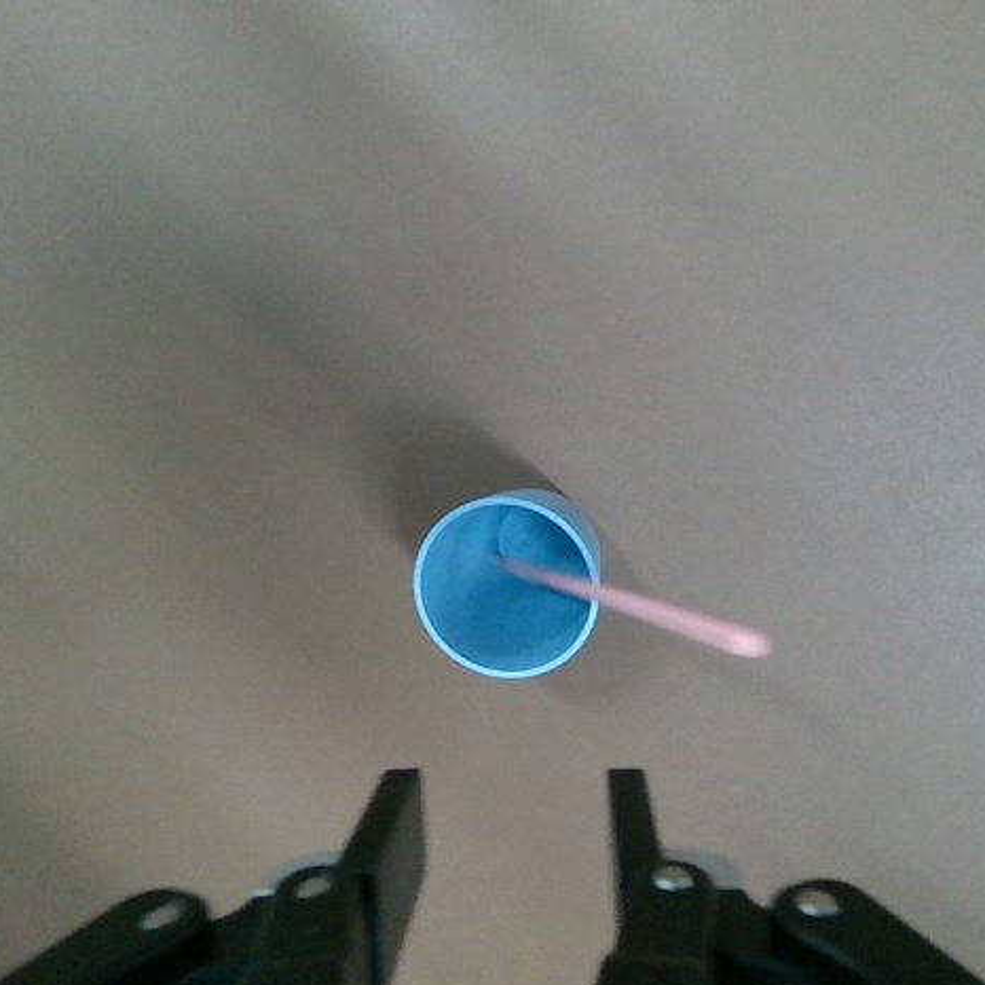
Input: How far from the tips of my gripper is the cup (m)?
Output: 0.221 m.
